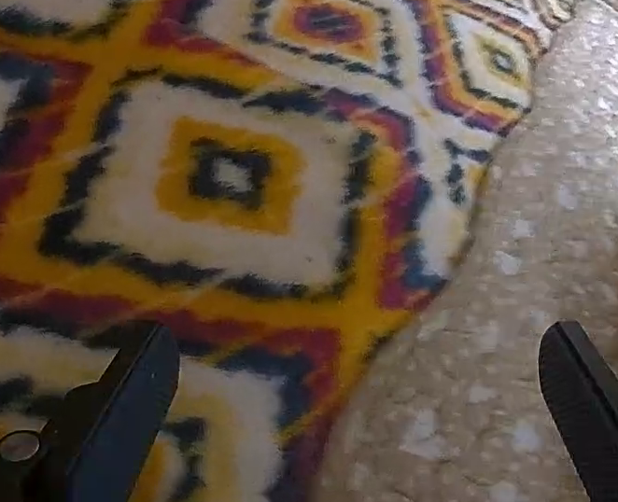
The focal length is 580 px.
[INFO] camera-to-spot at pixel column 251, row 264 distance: 181 mm
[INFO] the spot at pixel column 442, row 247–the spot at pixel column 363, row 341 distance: 60 mm
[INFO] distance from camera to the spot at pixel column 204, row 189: 185 mm
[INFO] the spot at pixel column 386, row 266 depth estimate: 206 mm
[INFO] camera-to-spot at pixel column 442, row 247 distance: 224 mm
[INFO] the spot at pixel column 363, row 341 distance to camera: 187 mm
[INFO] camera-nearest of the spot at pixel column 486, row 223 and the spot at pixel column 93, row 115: the spot at pixel column 93, row 115
